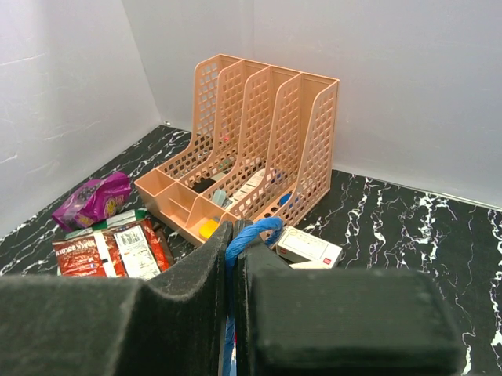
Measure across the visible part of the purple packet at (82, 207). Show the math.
Real size ≈ 17.8 cm
Edges: (55, 221), (128, 184)
Size in pixels = √((128 − 55)² + (221 − 184)²) = 82 px
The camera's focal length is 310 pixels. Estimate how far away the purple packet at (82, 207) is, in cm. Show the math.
Distance from the camera = focal length × real size / size in pixels = 310 × 17.8 / 82 = 67.3 cm
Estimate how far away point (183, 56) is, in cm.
87.1
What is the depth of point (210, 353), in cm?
8.3
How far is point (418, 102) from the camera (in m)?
0.628
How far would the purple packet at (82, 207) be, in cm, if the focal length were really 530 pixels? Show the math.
Distance from the camera = focal length × real size / size in pixels = 530 × 17.8 / 82 = 115.0 cm
